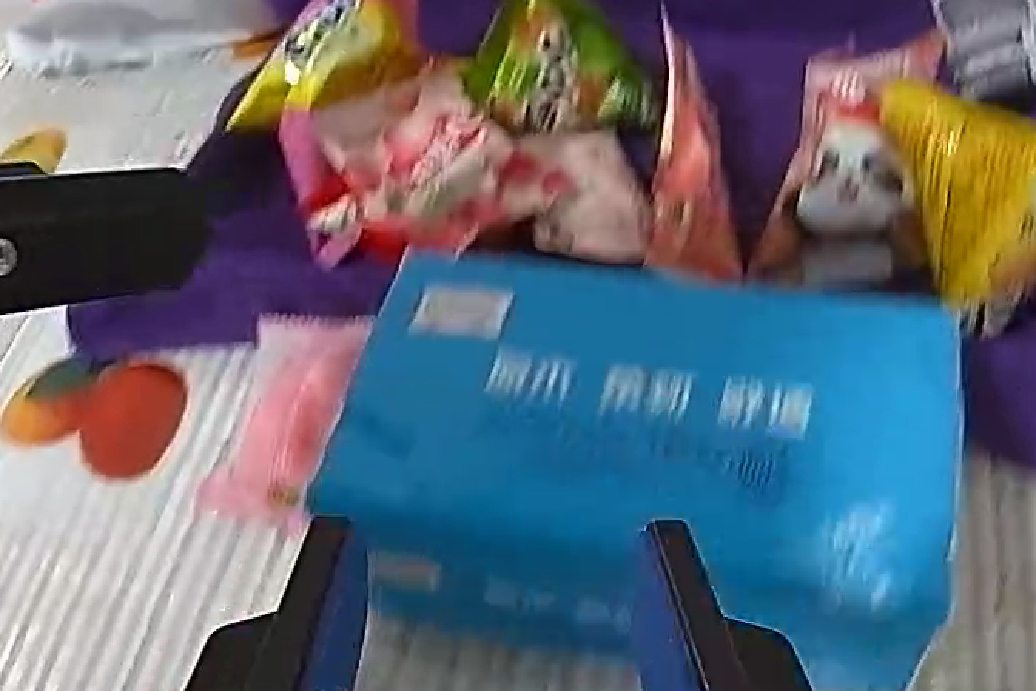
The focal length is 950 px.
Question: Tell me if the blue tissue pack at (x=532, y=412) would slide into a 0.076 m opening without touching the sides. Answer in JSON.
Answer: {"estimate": false}

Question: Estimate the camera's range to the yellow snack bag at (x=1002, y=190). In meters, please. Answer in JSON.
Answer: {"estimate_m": 0.239}

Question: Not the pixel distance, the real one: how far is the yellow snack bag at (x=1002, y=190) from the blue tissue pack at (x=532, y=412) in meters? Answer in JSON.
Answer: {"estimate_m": 0.146}

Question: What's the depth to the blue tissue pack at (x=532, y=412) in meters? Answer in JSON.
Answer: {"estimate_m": 0.226}

